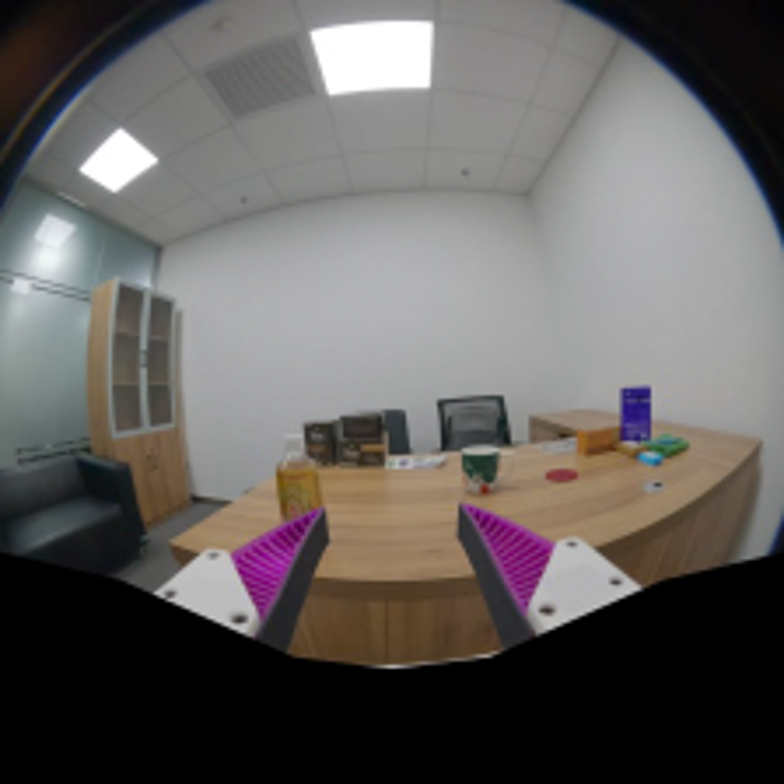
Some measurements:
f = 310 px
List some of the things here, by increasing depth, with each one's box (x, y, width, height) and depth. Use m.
1. yellow liquid bottle: [276, 434, 46, 88], 0.426 m
2. green paper cup: [462, 444, 38, 50], 0.618 m
3. orange box: [578, 427, 42, 28], 0.763 m
4. purple box: [620, 388, 31, 53], 0.764 m
5. black box: [336, 438, 52, 31], 0.937 m
6. black box: [340, 413, 45, 31], 0.937 m
7. black box: [304, 420, 32, 46], 0.954 m
8. black office chair: [438, 396, 73, 56], 1.655 m
9. black office chair: [385, 410, 25, 45], 1.978 m

